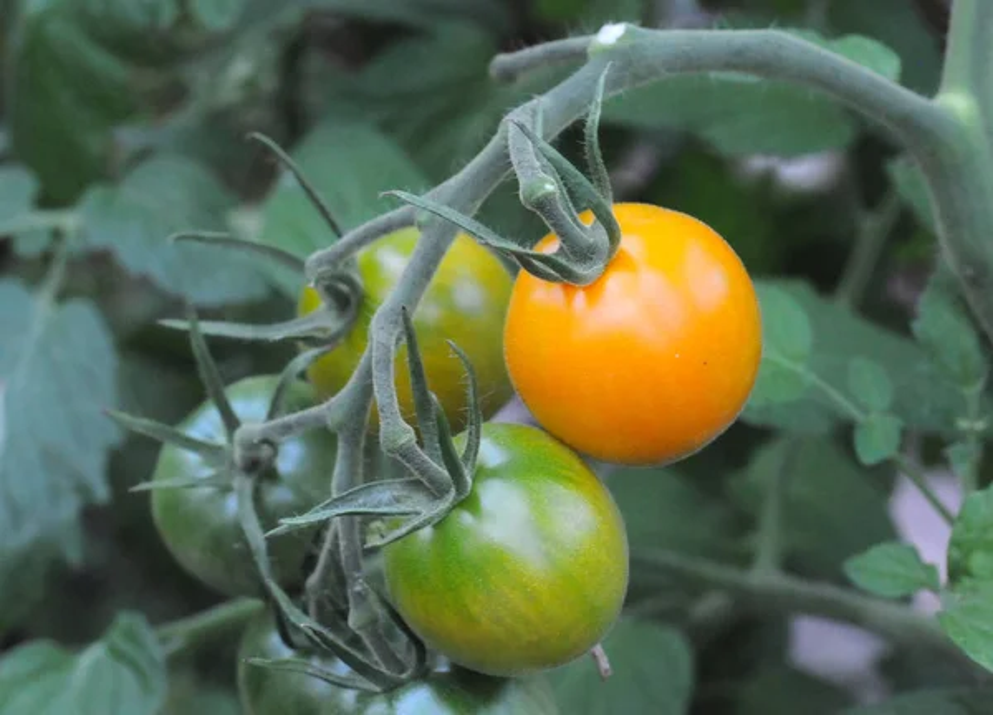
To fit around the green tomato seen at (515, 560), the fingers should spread 0.03 m.
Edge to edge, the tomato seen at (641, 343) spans 0.03 m.
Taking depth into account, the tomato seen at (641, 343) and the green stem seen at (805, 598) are 0.14 m apart.
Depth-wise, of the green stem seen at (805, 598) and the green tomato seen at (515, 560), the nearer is the green tomato.
